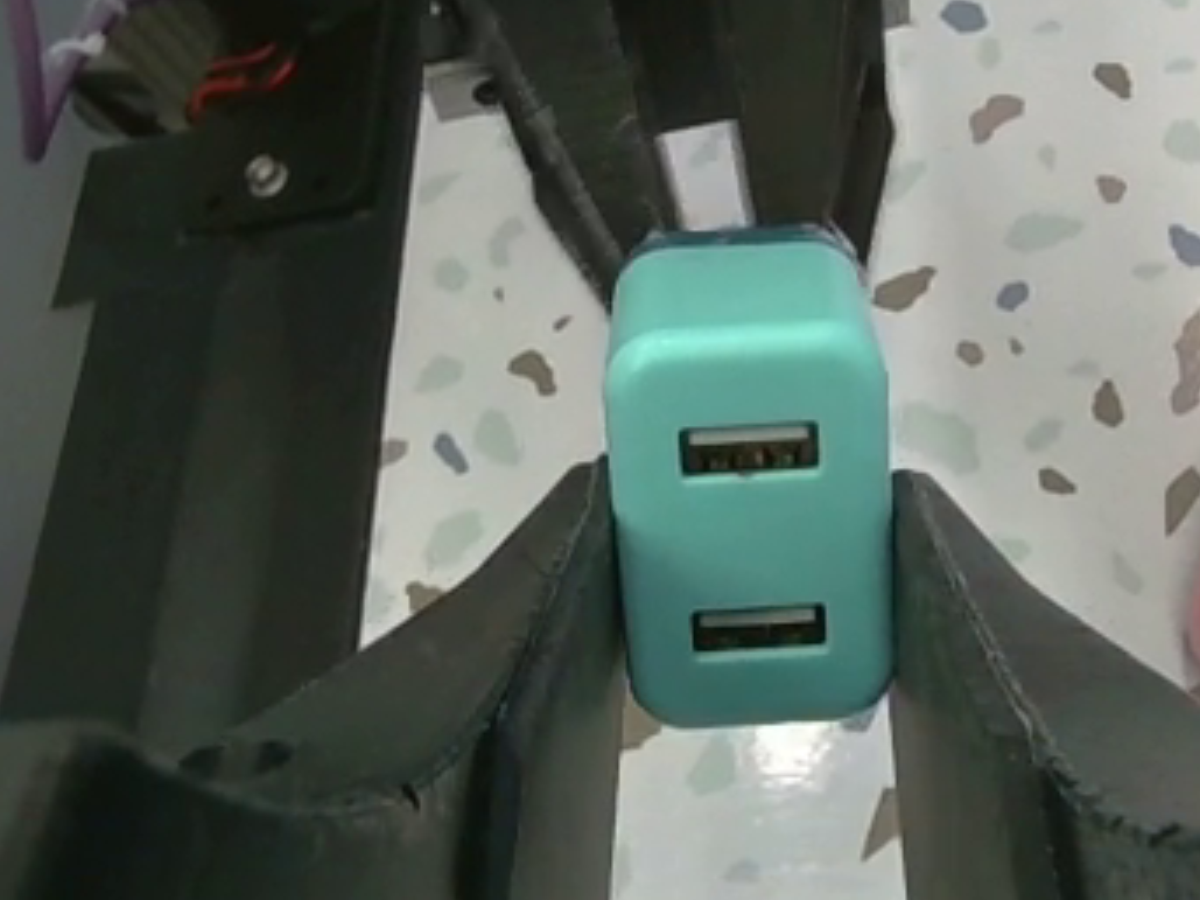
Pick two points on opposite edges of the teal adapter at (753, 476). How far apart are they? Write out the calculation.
Real size ≈ 2.5 cm
Edges: (608, 483), (892, 470)
Size in the image = √((892 − 608)² + (483 − 470)²) = 284 px
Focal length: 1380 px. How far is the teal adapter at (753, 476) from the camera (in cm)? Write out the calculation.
Depth = focal length × real size / size in the image = 1380 × 2.5 / 284 = 12.1 cm
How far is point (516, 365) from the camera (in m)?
0.408
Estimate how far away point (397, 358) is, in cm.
42.1
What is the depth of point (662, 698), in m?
0.085
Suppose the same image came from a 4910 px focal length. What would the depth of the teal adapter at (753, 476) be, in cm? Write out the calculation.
Depth = focal length × real size / size in the image = 4910 × 2.5 / 284 = 43.2 cm
